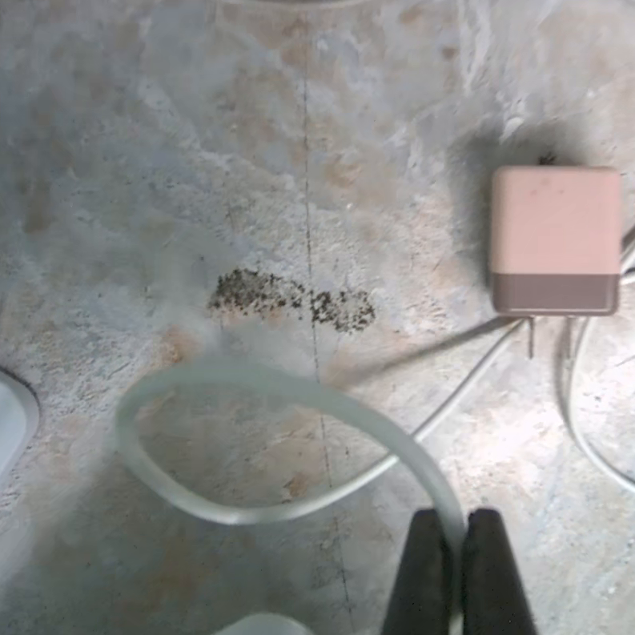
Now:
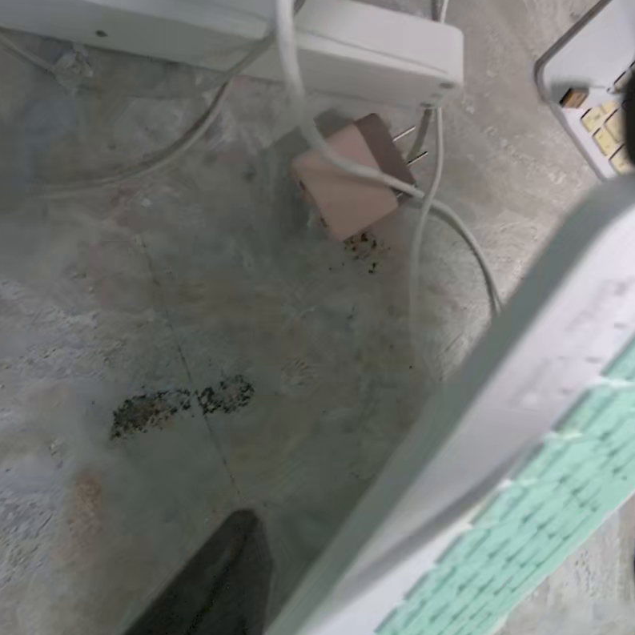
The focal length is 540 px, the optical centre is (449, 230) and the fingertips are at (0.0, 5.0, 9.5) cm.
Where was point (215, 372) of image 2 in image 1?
[339, 278]
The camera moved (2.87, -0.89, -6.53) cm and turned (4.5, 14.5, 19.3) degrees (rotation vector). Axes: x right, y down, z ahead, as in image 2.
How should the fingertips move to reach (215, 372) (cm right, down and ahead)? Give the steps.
Same point in image 1: (339, 278)
Lens distortion: small, but non-square pixels can throw off triangulation
Depth ≈ 24.0 cm
Right of the camera ≈ -10.4 cm
Down from the camera ≈ 5.9 cm
Offset = (right, down, depth) - fingertips = (-10.4, 5.9, 24.0) - (0.0, 5.0, 9.5) = (-10.4, 0.9, 14.5) cm
Between the fingers? no
